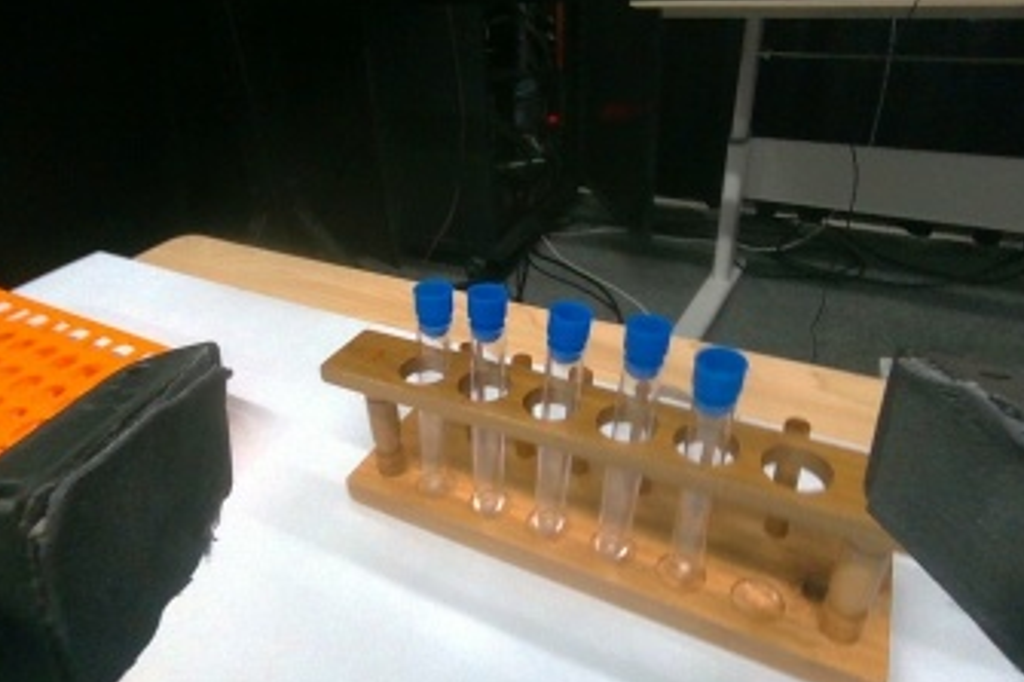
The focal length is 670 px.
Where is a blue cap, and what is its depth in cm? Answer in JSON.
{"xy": [719, 362], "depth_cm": 21.0}
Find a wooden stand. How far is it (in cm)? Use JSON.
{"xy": [787, 600], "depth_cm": 25.9}
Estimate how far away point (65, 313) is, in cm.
43.5
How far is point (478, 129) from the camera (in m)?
1.587
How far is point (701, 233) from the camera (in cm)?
204.2
